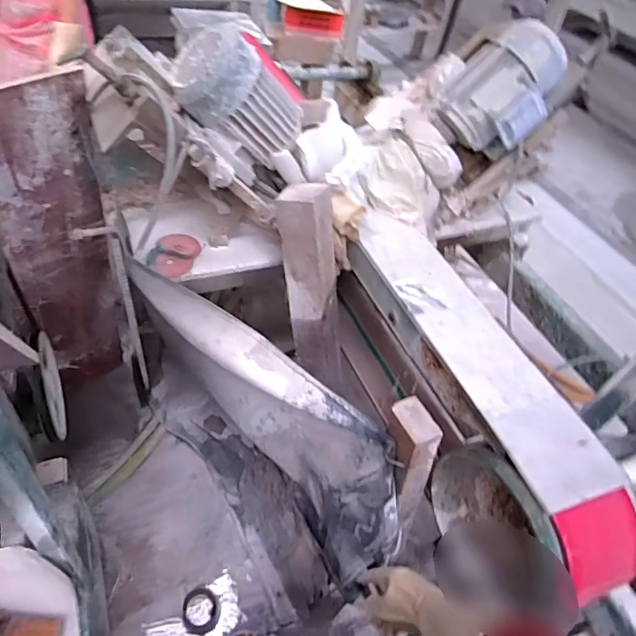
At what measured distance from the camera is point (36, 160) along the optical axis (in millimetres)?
933

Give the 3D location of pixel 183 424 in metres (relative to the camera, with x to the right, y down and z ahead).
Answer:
(-0.395, 0.306, 1.419)

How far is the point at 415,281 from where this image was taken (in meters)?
0.958

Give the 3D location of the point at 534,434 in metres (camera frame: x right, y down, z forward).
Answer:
(0.307, 0.168, 0.757)

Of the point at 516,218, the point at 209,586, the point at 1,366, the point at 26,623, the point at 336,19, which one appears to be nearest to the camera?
the point at 1,366

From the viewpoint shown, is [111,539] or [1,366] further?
[111,539]

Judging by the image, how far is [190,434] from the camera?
1.407m

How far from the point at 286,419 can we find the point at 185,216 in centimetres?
48.8

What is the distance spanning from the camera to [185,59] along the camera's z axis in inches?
32.97

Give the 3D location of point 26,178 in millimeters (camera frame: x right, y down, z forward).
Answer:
(-574, -275, 938)

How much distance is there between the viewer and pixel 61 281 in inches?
46.09

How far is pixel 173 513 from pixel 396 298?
2.855ft

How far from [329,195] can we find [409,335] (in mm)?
297

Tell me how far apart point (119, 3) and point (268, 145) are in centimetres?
195.6

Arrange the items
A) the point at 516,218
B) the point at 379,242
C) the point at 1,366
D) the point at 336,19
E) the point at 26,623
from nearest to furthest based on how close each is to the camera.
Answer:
1. the point at 1,366
2. the point at 26,623
3. the point at 379,242
4. the point at 516,218
5. the point at 336,19

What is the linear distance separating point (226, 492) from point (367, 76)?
5.115 ft

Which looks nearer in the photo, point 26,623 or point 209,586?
point 26,623

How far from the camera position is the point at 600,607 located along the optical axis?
0.933 metres

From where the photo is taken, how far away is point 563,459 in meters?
0.745

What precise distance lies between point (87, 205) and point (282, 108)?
0.512 m

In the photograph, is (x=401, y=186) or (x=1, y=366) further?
(x=401, y=186)

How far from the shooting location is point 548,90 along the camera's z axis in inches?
41.74

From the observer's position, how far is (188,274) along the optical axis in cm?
99.0
